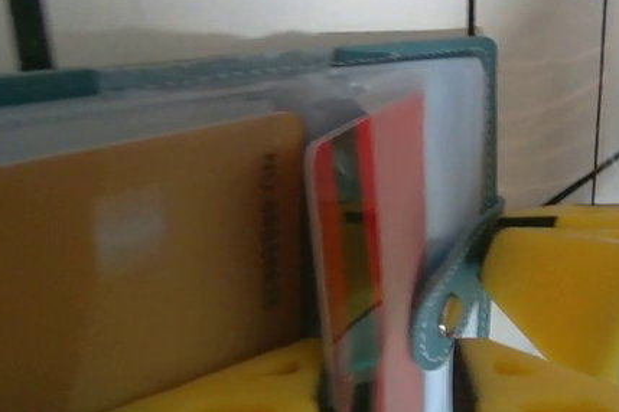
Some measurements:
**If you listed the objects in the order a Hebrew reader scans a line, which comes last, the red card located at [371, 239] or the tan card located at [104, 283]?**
the tan card

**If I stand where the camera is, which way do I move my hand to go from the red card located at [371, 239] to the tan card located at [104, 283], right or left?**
left

